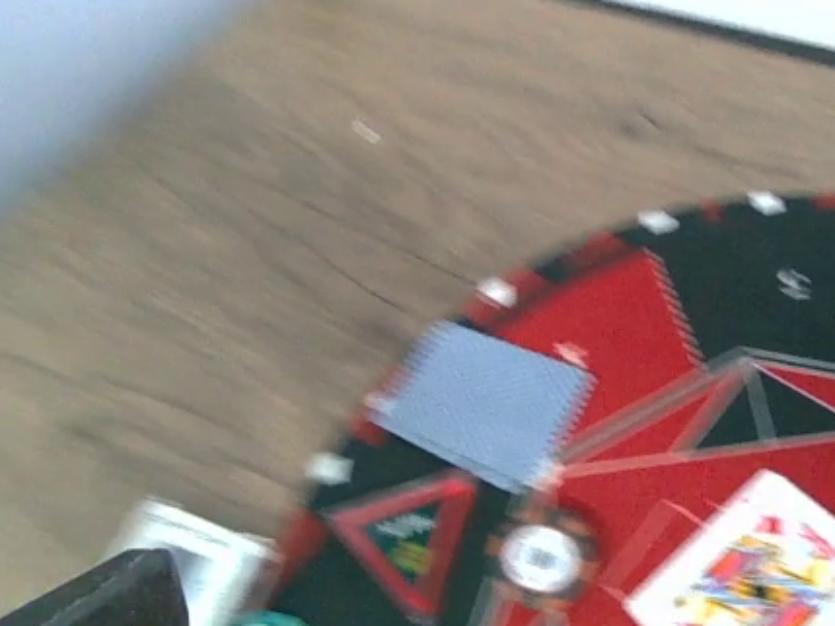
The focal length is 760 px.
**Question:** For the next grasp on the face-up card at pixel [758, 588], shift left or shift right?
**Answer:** Right for the face-up card at pixel [758, 588].

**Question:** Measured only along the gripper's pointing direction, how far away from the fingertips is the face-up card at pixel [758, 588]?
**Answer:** That'd be 15.6 cm.

